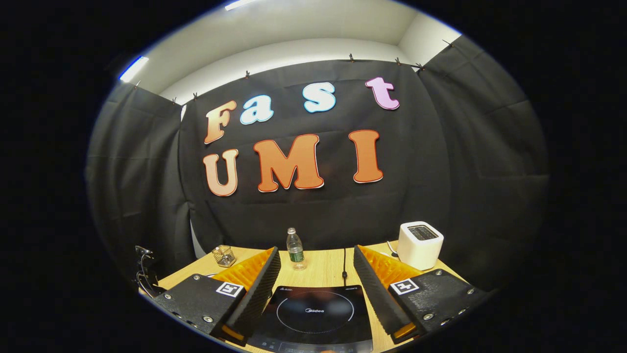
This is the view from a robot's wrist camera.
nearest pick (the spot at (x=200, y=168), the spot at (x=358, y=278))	the spot at (x=358, y=278)
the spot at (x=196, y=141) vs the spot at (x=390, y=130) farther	the spot at (x=196, y=141)
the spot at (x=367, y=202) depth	723 millimeters
